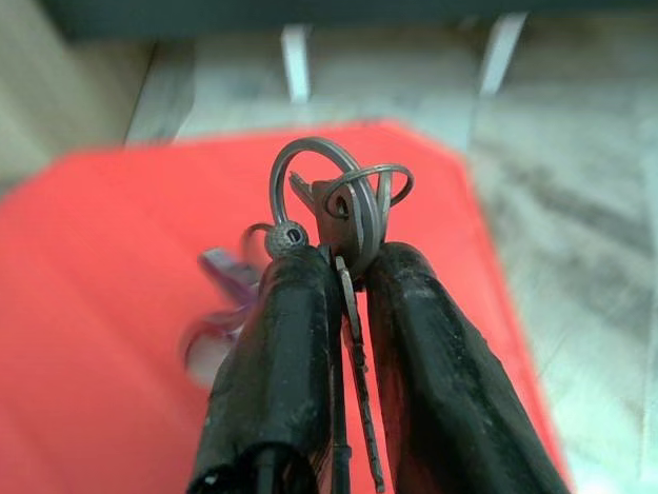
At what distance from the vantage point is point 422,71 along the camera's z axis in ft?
3.042

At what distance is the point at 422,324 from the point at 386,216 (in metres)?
0.032

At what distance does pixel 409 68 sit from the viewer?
931 millimetres

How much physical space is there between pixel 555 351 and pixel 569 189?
0.318m

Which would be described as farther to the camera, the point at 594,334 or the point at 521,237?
the point at 521,237

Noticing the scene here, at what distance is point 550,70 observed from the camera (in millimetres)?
909

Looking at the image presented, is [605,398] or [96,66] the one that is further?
[96,66]

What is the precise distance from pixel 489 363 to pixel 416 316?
0.48 inches

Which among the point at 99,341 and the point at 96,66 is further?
the point at 96,66

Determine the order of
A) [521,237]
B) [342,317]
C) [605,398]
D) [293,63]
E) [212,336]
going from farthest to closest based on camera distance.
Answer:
[293,63]
[521,237]
[605,398]
[212,336]
[342,317]

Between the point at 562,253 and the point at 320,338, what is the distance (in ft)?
2.408

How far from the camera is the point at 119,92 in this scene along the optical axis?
0.837 metres

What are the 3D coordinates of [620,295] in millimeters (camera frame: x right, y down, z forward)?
(449, 75, 643)

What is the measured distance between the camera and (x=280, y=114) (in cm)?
87.7

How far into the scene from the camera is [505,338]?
175 millimetres

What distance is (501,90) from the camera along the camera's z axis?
885 mm

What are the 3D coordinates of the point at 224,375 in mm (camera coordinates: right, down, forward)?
(-15, 19, 62)

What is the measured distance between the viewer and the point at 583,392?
57.4 cm

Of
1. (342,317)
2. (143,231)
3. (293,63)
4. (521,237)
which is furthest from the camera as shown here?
(293,63)

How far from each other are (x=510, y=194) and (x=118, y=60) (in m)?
0.804

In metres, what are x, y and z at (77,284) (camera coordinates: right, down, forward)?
(-0.118, 0.018, 0.196)

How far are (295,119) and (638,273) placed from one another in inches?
26.49

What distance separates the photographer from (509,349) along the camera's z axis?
6.78 inches
